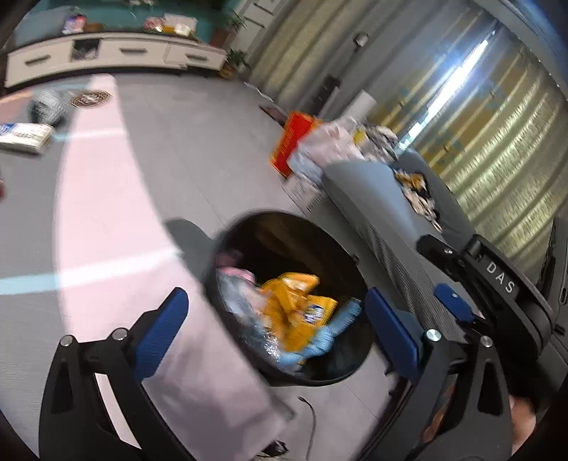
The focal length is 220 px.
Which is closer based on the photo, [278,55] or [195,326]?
[195,326]

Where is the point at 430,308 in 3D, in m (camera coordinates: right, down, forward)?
(0.461, 0.239, 0.500)

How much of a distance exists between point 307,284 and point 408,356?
0.273 meters

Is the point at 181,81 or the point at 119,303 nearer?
the point at 119,303

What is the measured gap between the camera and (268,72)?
6.642 ft

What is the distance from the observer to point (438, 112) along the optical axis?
1.152 m

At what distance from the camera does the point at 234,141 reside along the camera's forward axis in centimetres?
118.3

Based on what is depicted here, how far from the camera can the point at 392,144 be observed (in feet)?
3.695

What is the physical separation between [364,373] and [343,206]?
2.153 feet

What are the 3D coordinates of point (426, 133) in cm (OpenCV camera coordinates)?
(116.4, -73.7, 127.4)

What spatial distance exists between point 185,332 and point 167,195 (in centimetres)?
68.8

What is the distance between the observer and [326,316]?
0.960 ft

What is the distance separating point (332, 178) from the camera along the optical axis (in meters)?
0.649

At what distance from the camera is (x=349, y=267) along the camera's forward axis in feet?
0.989

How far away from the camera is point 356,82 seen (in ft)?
4.896

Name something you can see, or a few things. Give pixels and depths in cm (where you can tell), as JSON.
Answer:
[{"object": "black bin", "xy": [227, 248]}, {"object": "grey floor", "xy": [199, 156], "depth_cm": 94.6}]

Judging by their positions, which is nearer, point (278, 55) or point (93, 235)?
point (93, 235)

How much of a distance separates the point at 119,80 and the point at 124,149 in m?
1.585
